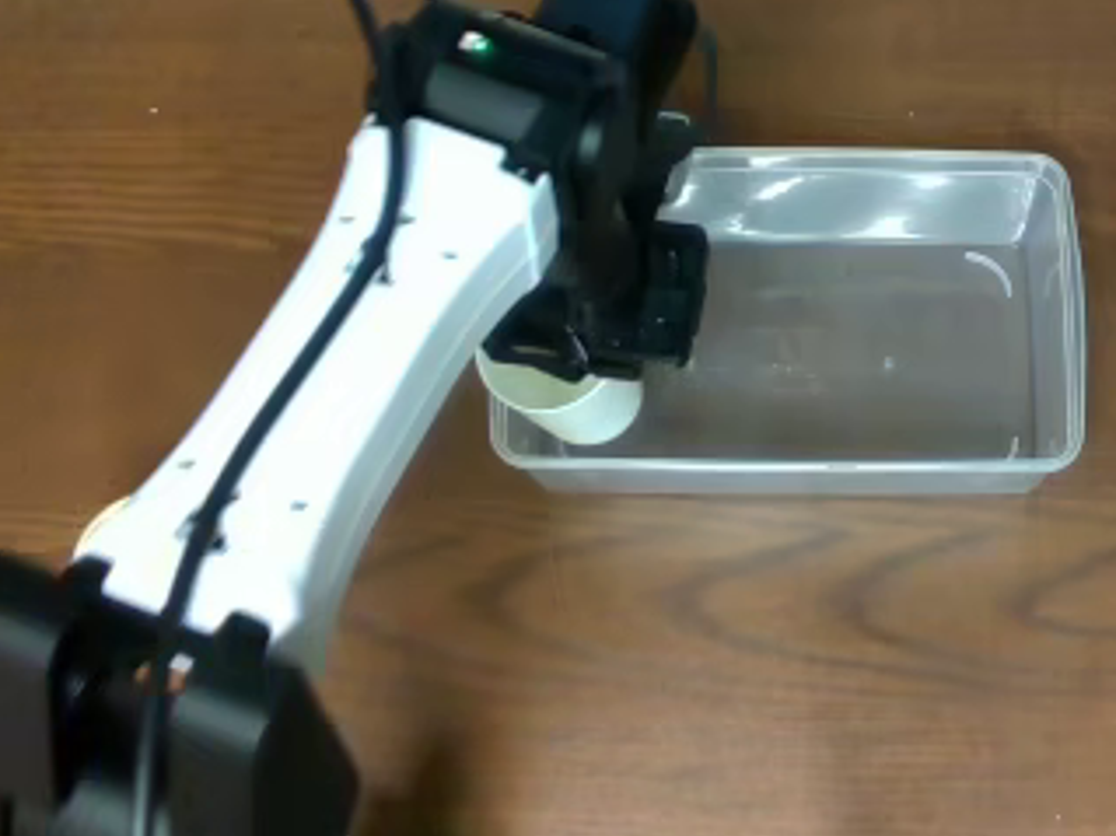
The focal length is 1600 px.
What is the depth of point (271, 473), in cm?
44.5
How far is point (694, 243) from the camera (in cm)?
70.0
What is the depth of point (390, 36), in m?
0.548
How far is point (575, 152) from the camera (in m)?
0.533
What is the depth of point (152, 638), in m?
0.447
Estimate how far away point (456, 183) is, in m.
0.502
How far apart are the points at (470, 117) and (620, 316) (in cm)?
17.9
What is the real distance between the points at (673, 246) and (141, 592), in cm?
32.2
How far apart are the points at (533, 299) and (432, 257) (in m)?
0.164
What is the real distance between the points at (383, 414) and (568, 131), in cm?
11.4
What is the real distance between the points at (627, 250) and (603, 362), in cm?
7.2
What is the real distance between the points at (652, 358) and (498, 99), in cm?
18.7
